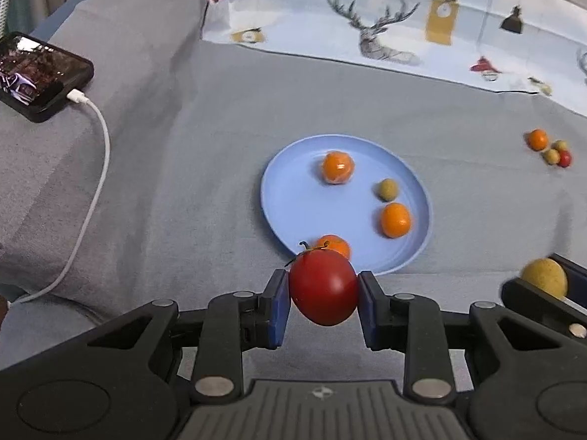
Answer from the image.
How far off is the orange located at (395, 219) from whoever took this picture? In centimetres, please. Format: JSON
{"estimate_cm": 39.5}
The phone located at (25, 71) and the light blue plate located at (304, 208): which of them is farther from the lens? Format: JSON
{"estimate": "light blue plate"}
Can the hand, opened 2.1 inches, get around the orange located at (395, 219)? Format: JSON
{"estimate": true}
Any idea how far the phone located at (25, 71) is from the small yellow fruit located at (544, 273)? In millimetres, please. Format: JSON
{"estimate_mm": 407}
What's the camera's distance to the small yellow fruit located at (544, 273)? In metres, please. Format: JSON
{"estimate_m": 0.143}
